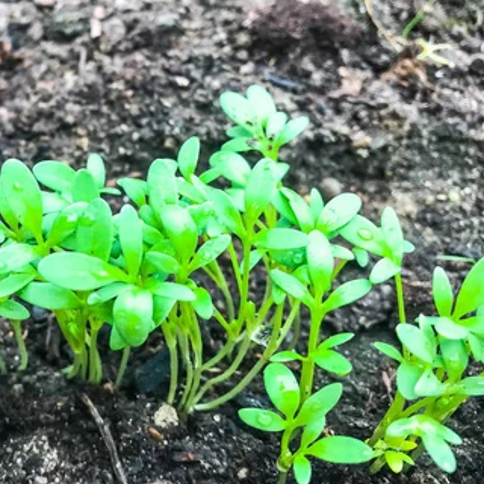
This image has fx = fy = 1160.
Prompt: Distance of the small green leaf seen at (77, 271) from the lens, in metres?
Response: The z-distance from the camera to the small green leaf seen at (77, 271) is 0.246 m.

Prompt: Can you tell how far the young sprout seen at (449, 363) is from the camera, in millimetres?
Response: In camera coordinates, the young sprout seen at (449, 363) has a depth of 246 mm.

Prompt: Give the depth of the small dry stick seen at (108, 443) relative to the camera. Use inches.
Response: The small dry stick seen at (108, 443) is at a depth of 11.3 in.

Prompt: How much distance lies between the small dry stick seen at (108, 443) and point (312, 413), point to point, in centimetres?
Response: The distance separating the small dry stick seen at (108, 443) and point (312, 413) is roughly 5.4 cm.

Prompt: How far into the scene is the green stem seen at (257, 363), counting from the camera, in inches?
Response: The green stem seen at (257, 363) has a depth from the camera of 11.2 in.

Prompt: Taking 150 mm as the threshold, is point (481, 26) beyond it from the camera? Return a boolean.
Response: True

